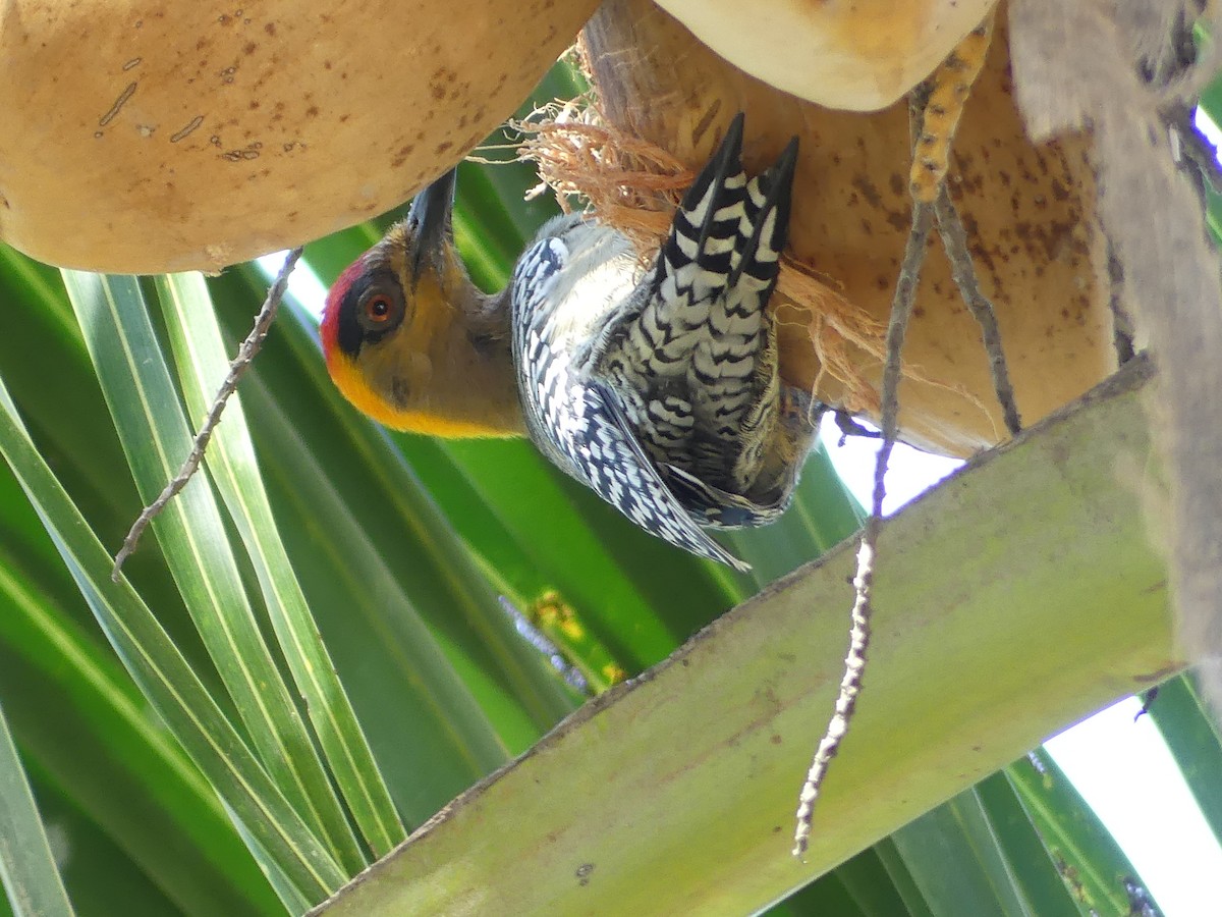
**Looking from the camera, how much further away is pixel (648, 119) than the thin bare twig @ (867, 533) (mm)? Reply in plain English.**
158 mm behind.

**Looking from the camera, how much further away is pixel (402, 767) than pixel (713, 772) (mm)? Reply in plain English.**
263 mm behind.

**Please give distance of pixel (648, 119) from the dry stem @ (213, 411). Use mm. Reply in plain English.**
It comes to 175 mm.

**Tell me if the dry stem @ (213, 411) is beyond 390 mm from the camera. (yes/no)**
Yes

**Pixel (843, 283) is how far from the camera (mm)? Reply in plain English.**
Depth: 618 mm.

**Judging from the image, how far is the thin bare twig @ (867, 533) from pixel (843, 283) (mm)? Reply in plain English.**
My estimate is 165 mm.

